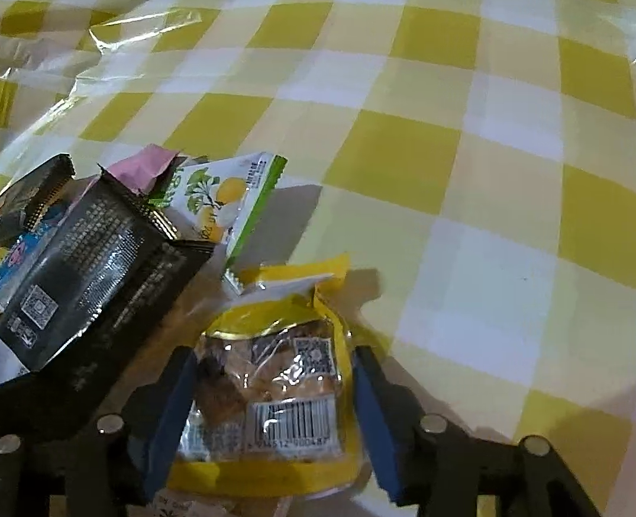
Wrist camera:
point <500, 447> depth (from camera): 2.8 in
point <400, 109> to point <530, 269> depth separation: 1.9 in
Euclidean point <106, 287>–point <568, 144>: 8.3 in
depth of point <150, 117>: 8.6 in
